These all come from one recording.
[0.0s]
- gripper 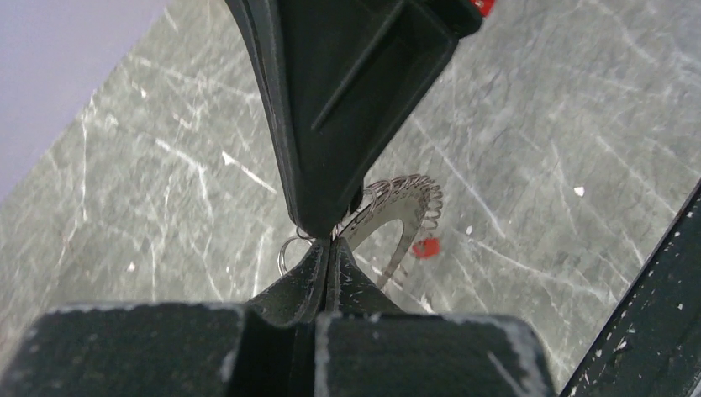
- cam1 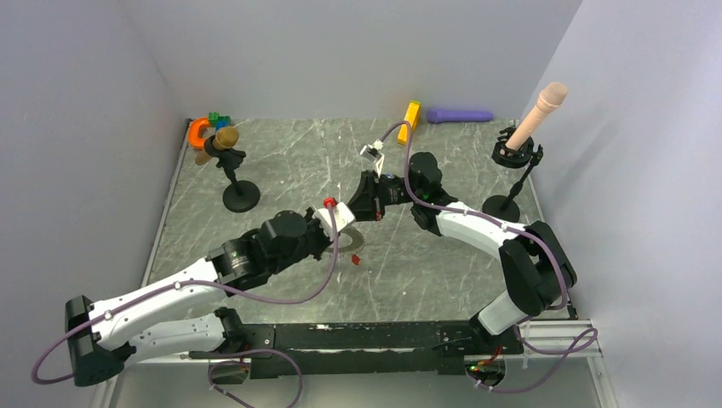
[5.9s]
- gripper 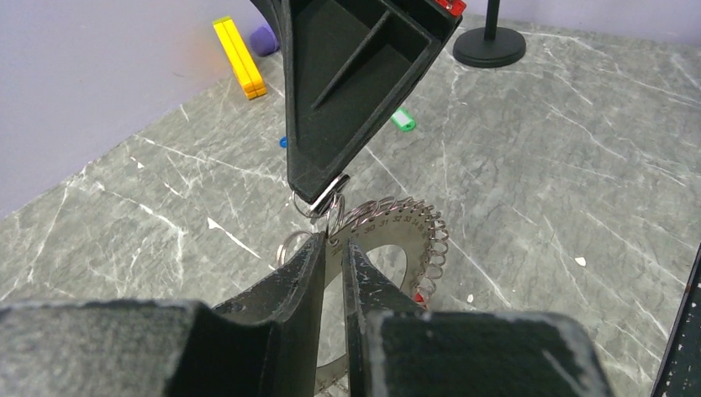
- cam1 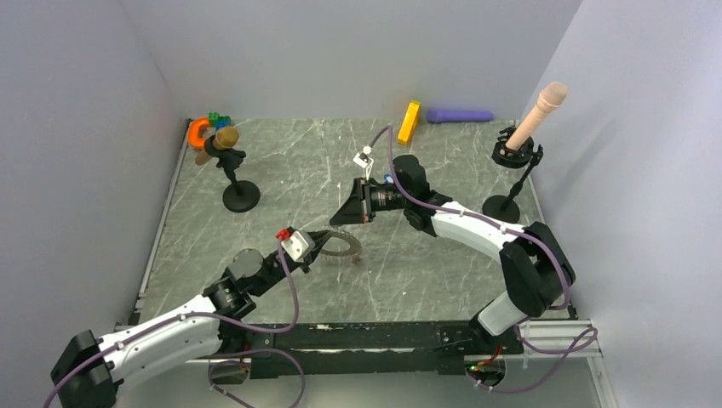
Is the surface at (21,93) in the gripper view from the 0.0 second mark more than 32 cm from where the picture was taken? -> yes
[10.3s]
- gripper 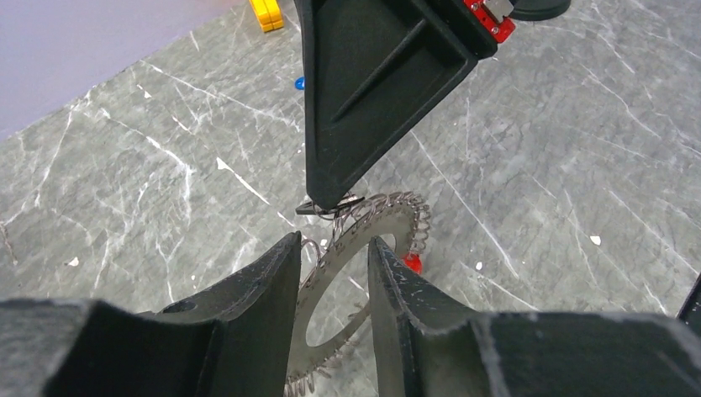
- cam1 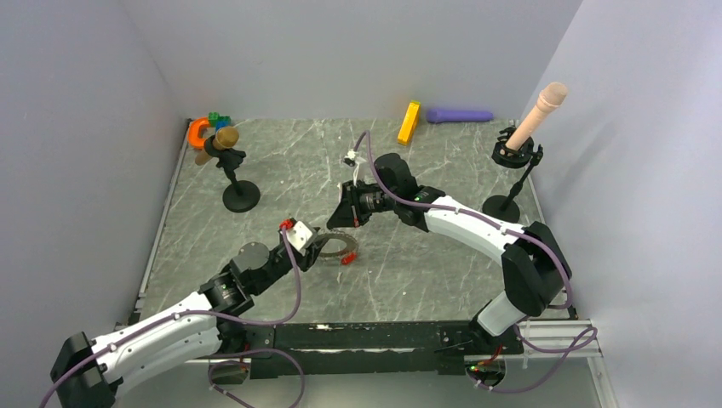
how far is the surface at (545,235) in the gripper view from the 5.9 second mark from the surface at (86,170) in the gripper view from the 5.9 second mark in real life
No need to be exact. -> 63 cm
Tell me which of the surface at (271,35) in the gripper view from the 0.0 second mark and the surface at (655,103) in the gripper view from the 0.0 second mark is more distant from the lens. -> the surface at (655,103) in the gripper view from the 0.0 second mark
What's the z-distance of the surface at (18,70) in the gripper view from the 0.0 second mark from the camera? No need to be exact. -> 48 cm
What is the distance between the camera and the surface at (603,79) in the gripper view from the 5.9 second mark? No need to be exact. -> 49 cm
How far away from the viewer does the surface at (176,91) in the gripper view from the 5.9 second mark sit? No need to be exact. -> 62 cm
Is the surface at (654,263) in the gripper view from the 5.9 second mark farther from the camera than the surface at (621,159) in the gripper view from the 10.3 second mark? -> no
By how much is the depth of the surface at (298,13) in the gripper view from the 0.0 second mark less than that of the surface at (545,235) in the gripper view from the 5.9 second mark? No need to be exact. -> 24 cm
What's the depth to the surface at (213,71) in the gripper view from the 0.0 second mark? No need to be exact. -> 50 cm
